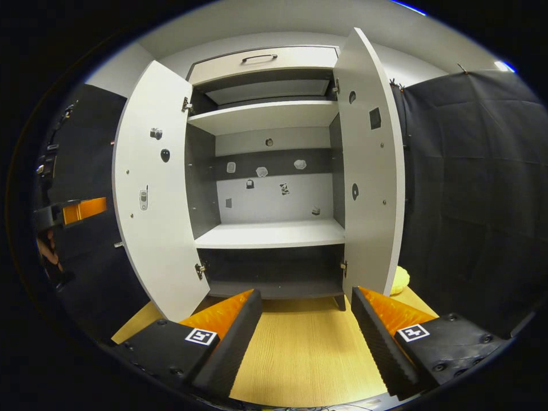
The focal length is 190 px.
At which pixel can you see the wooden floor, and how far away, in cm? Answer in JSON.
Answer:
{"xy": [302, 348], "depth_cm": 37.1}

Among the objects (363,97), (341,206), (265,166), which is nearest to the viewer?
(363,97)

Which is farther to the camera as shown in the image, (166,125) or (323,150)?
(323,150)

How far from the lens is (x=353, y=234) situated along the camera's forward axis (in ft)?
1.35

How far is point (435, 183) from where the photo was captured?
26.73 inches

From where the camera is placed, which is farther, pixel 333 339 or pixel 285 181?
pixel 285 181

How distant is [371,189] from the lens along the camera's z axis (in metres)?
0.29

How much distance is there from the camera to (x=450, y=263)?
1.879ft

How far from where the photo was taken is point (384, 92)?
17.9 cm

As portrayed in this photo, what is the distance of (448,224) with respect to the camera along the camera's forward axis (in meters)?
0.61

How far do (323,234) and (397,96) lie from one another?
1120 mm

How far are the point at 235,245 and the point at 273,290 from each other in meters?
0.22

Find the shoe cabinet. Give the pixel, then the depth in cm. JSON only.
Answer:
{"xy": [271, 171], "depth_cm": 74.6}

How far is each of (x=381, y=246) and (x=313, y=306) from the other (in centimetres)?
48.5

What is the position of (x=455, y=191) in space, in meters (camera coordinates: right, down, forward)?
(0.881, -0.090, 0.561)

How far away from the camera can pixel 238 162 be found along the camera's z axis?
74.7 centimetres

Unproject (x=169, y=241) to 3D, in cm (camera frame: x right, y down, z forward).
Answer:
(-27.0, 9.8, 40.5)

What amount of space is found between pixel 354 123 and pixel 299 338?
682 mm

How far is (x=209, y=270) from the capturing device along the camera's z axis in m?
0.60
